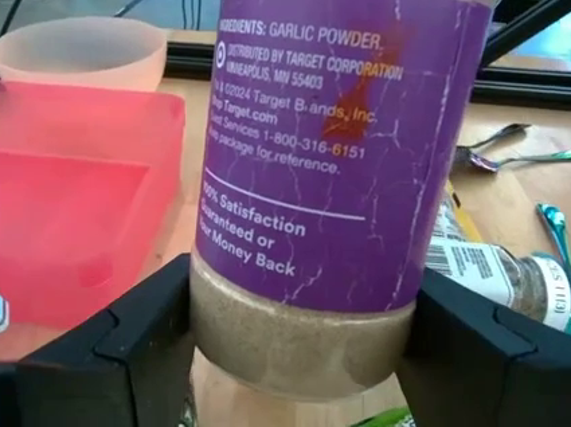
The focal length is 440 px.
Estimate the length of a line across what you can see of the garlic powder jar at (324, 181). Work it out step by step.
Real size ~ 4.2 cm
Opposite edges: (203, 169), (441, 193)
Size in pixels = sqrt((441 - 203)**2 + (193 - 169)**2) = 239 px
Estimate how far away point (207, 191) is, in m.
0.08
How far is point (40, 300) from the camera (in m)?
0.24
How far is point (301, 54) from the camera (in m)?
0.06
